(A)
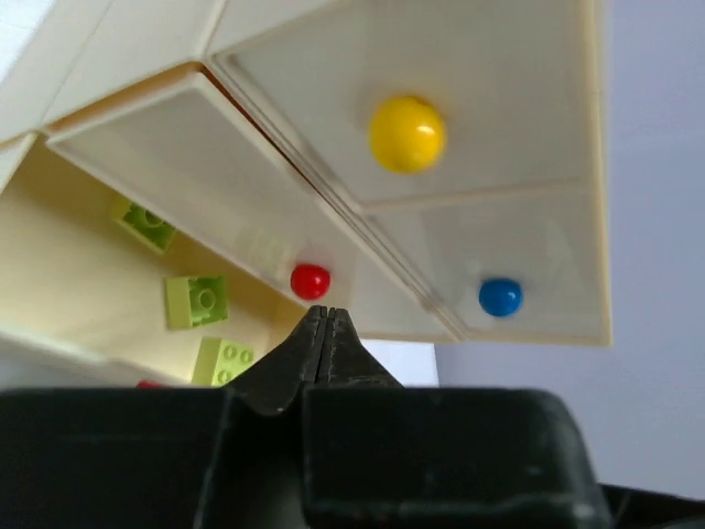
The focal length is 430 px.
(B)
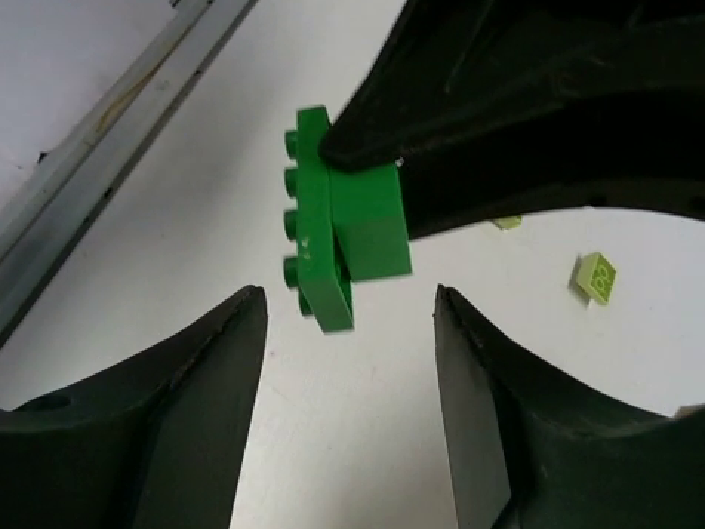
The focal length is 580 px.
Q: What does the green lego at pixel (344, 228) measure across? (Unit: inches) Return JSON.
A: {"estimate_in": 0.8}
